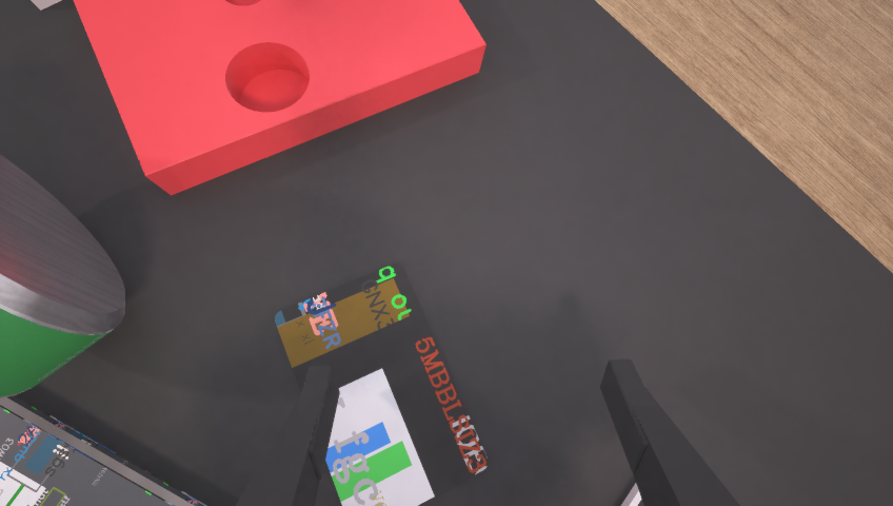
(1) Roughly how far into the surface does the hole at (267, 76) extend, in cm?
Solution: approx. 1.7 centimetres
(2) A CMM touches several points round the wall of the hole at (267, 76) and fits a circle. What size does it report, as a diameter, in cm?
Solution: approx. 3.3 centimetres
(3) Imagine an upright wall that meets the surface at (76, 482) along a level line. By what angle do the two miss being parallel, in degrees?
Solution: approx. 90 deg
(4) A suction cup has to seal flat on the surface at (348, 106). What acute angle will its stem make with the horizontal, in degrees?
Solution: approx. 0 deg
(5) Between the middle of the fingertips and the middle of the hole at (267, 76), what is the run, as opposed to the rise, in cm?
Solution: approx. 14.1 centimetres
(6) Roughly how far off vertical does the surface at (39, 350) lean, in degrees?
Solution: approx. 7 deg
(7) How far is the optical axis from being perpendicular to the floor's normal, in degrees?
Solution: approx. 74 deg
